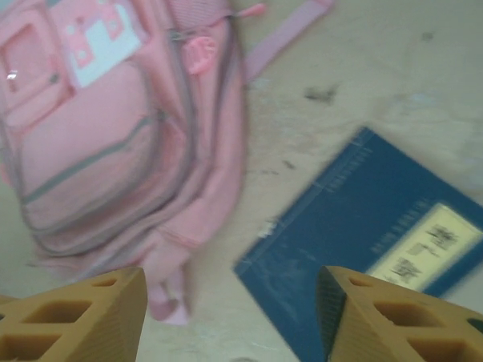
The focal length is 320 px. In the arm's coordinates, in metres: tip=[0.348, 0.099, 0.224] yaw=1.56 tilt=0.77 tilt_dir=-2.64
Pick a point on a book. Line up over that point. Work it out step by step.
Book: at (368, 227)
Going straight down, the gripper lands at: (333, 245)
Error right in the picture ≈ 0.030 m
Error up in the picture ≈ 0.014 m
Picture right, in the arm's axes = (cos(yaw), sin(yaw)) = (cos(1.56), sin(1.56)) = (0.011, 1.000)
Picture up, in the arm's axes = (-sin(yaw), cos(yaw)) = (-1.000, 0.011)
Move = error right × picture right + error up × picture up = 0.030 × (0.011, 1.000) + 0.014 × (-1.000, 0.011) = (-0.014, 0.030) m
New position = tip + move = (0.348, 0.099) + (-0.014, 0.030) = (0.334, 0.129) m
Distance to move = √((-0.014)² + 0.030²) = 0.033 m
Lined up before moving (within 0.02 m)? 0.033 ≥ 0.02, so no
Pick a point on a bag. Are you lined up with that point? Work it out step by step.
Bag: at (113, 114)
Going straight down, the gripper lands at: (333, 245)
Error right in the picture ≈ -0.205 m
Error up in the picture ≈ 0.132 m
Picture right, in the arm's axes = (cos(yaw), sin(yaw)) = (cos(1.56), sin(1.56)) = (0.011, 1.000)
Picture up, in the arm's axes = (-sin(yaw), cos(yaw)) = (-1.000, 0.011)
Move = error right × picture right + error up × picture up = -0.205 × (0.011, 1.000) + 0.132 × (-1.000, 0.011) = (-0.134, -0.204) m
New position = tip + move = (0.348, 0.099) + (-0.134, -0.204) = (0.214, -0.105) m
Distance to move = √((-0.134)² + (-0.204)²) = 0.244 m
Lined up (within 0.02 m)? 0.244 ≥ 0.02, so no
